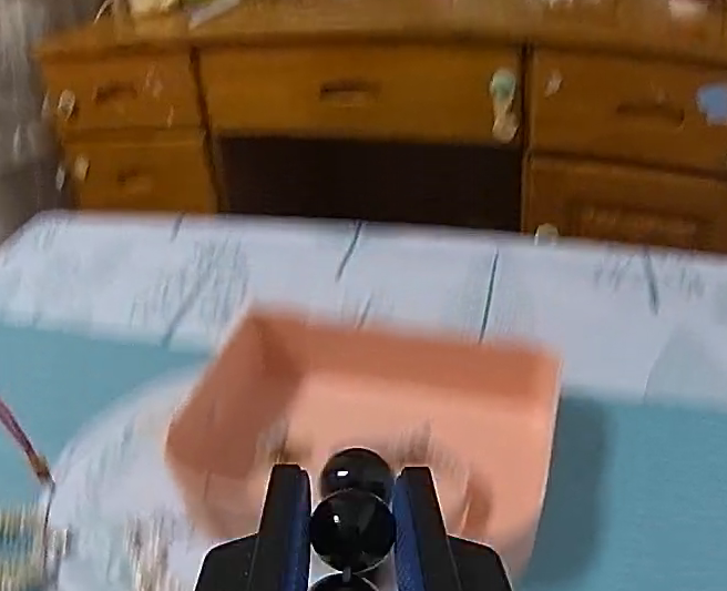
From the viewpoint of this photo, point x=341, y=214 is 110 centimetres away.
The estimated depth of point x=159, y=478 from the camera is 36 centimetres.
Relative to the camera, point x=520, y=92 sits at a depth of 89 centimetres.
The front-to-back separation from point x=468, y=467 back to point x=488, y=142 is 60 centimetres.
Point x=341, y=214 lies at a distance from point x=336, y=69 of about 25 centimetres.
